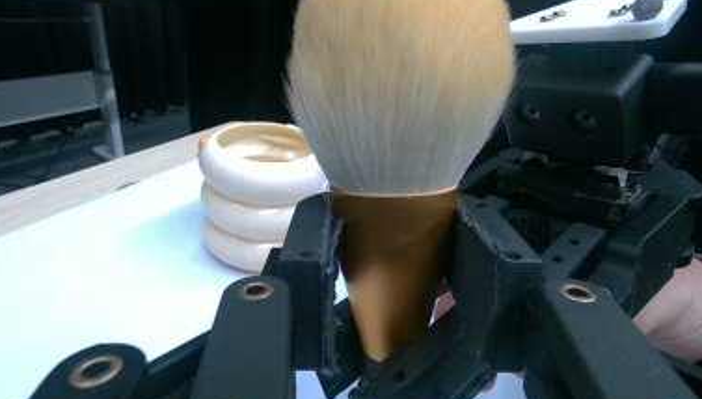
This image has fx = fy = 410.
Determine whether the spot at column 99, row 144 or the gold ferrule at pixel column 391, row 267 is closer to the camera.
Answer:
the gold ferrule at pixel column 391, row 267
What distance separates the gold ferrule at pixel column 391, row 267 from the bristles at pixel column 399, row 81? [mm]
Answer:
41 mm
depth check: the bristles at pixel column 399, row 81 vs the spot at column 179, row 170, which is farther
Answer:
the spot at column 179, row 170
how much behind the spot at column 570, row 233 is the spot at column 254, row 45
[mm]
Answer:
1181 mm
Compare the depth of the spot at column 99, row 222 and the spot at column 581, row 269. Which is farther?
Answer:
the spot at column 99, row 222
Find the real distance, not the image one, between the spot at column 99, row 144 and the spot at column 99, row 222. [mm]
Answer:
1827 mm
